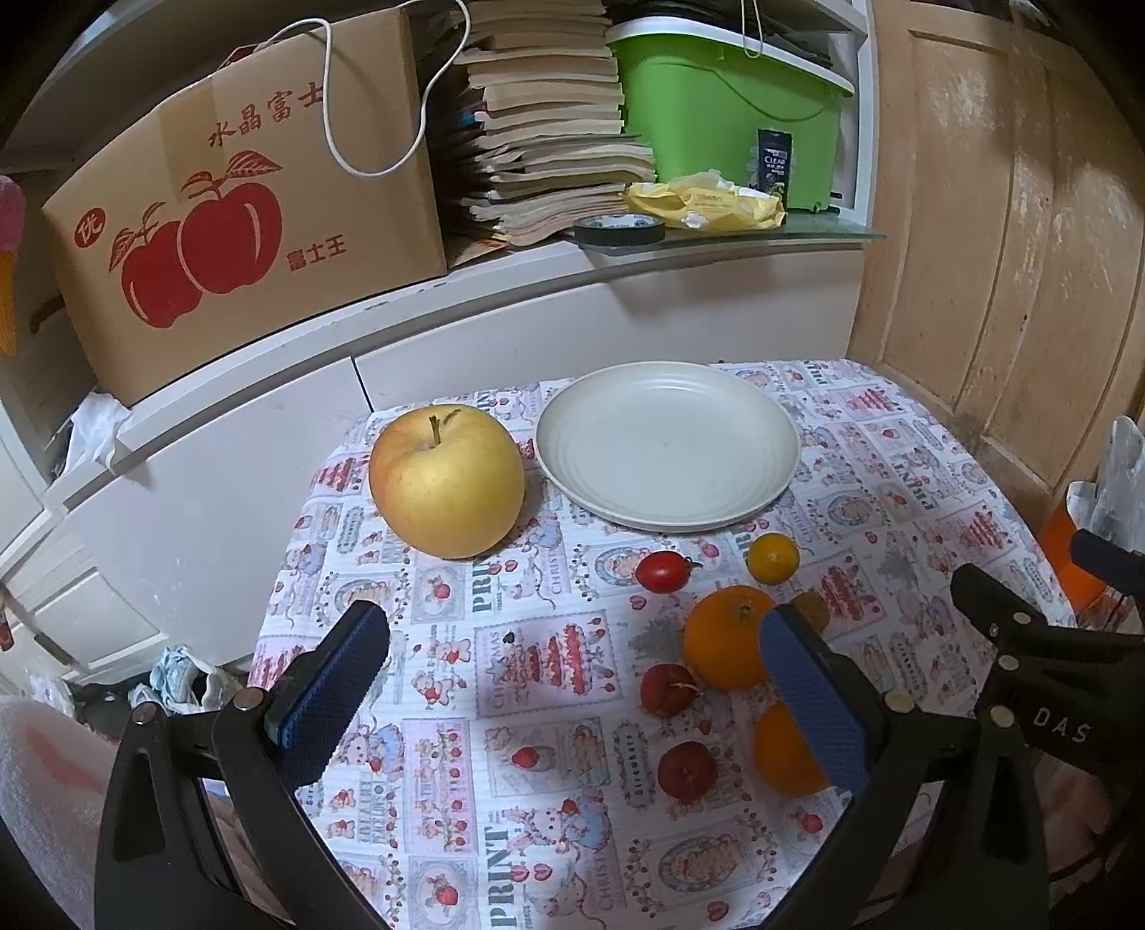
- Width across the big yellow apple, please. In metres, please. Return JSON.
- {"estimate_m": 0.088}
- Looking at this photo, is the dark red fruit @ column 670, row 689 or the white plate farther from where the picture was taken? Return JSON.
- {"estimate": "white plate"}
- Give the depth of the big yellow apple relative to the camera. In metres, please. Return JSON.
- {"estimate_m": 0.218}
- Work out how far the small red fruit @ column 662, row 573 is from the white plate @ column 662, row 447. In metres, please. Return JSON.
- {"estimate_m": 0.120}
